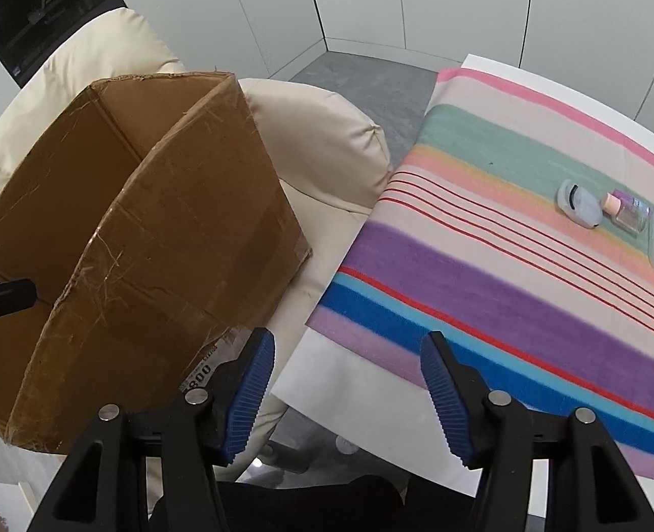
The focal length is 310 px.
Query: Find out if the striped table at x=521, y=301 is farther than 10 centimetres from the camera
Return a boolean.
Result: true
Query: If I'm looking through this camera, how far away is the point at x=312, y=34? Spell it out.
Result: one hundred fourteen centimetres
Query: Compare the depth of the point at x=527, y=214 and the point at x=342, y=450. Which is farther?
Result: the point at x=342, y=450
